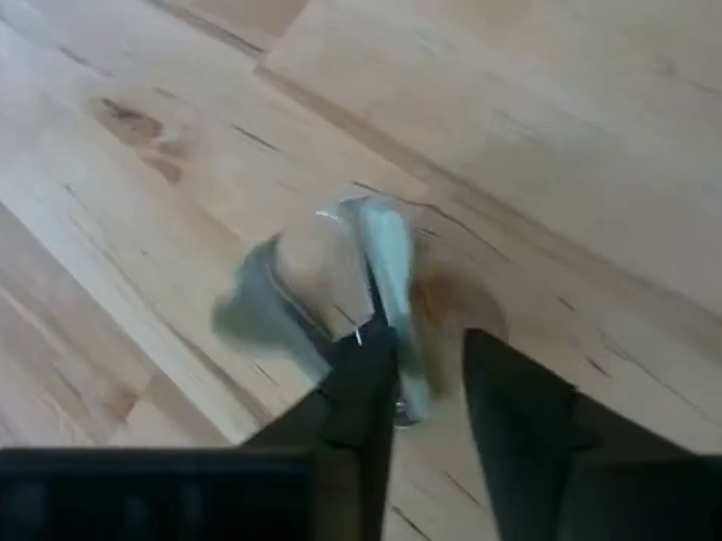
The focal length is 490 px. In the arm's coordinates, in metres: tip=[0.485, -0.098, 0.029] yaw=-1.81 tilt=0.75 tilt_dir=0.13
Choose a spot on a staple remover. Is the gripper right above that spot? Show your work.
Staple remover: at (391, 271)
Spot straight below the gripper: (450, 368)
Offset right in the image ≈ -0.013 m
Offset up in the image ≈ 0.026 m
Image right, in the arm's axes = (cos(yaw), sin(yaw)) = (cos(-1.81), sin(-1.81)) = (-0.237, -0.972)
Image up, in the arm's axes = (-sin(yaw), cos(yaw)) = (0.972, -0.237)
Move = offset right × image right + offset up × image up = -0.013 × (-0.237, -0.972) + 0.026 × (0.972, -0.237) = (0.028, 0.006) m
New position = tip + move = (0.485, -0.098) + (0.028, 0.006) = (0.513, -0.092) m
Length of the move = √(0.028² + 0.006²) = 0.029 m
Lined up (within 0.02 m)? 0.029 ≥ 0.02, so no
